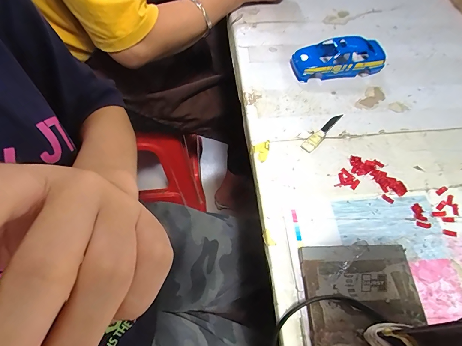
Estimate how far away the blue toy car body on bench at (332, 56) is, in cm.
41.5
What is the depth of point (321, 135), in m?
0.359
